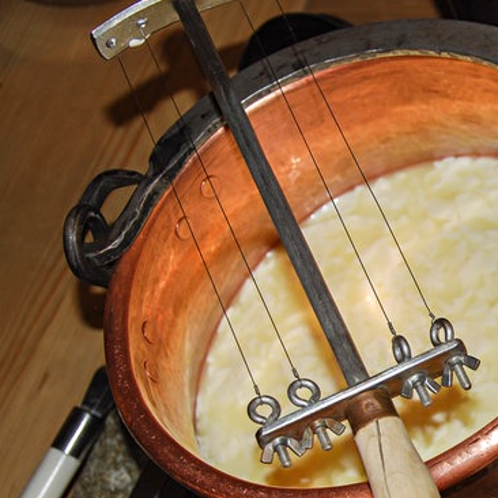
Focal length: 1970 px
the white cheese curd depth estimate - 1.206 metres
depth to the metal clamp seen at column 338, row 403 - 0.982 metres
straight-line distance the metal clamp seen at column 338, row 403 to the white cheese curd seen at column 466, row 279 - 0.242 metres
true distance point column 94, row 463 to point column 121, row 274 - 0.238 metres
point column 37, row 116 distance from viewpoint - 1.510 metres
